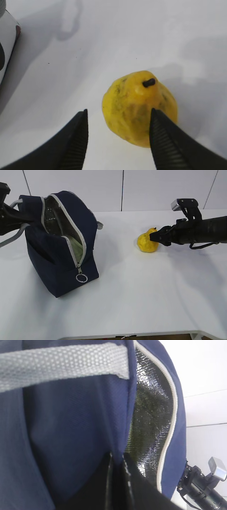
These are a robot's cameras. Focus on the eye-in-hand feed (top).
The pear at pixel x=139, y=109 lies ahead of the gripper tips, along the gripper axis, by 2 centimetres.
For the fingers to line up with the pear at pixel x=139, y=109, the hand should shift 2 centimetres to the right.
